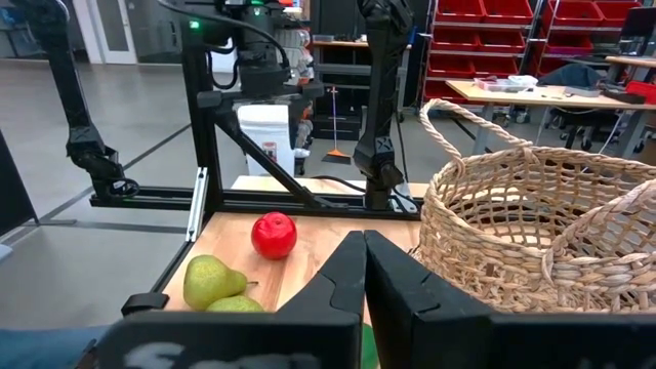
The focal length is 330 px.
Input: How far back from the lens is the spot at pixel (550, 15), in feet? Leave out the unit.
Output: 12.3
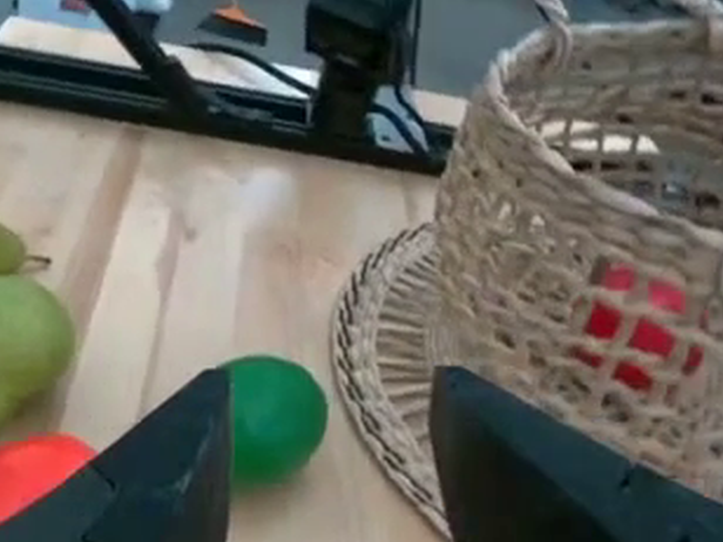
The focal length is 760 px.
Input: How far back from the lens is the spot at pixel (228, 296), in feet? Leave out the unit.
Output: 1.7
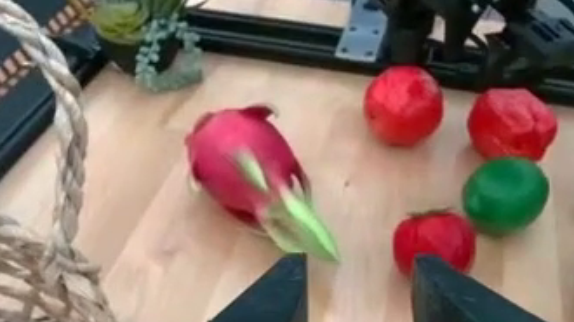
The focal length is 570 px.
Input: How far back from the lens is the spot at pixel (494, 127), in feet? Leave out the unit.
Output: 1.8
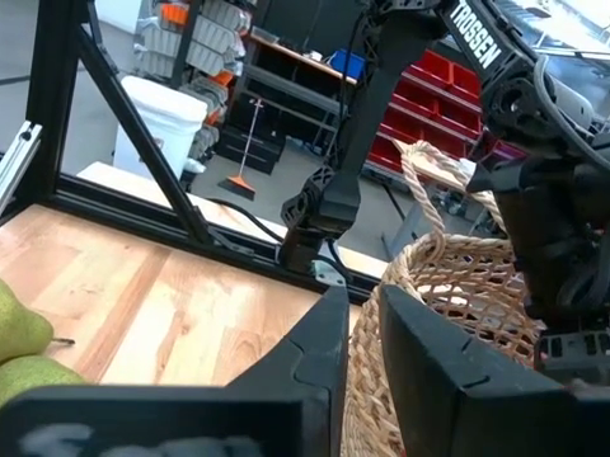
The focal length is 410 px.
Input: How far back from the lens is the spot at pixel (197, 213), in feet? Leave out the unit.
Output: 1.9
